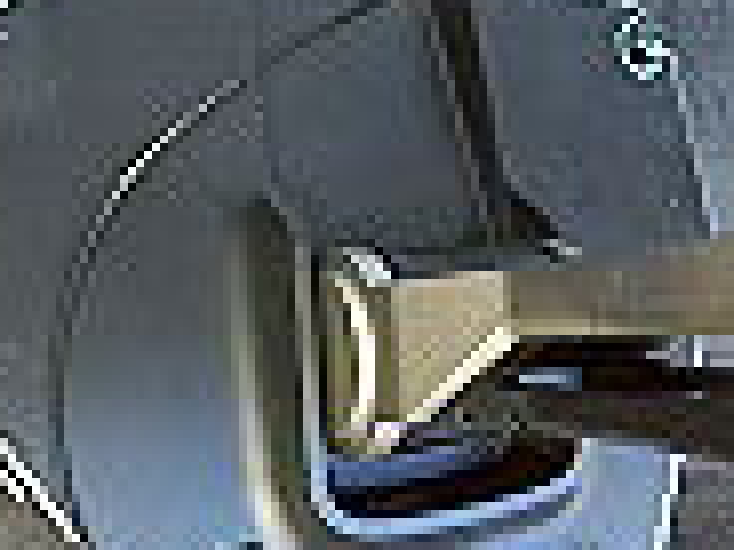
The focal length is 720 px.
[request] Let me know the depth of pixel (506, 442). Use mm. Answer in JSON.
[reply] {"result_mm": 551}
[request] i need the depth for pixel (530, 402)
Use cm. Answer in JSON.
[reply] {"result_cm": 32.0}
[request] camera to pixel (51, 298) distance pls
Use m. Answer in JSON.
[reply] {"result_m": 0.396}
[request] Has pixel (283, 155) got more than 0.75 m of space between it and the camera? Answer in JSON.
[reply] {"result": false}
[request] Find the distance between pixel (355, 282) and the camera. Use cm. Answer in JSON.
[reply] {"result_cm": 39.7}
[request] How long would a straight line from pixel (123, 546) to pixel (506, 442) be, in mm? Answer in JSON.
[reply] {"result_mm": 293}
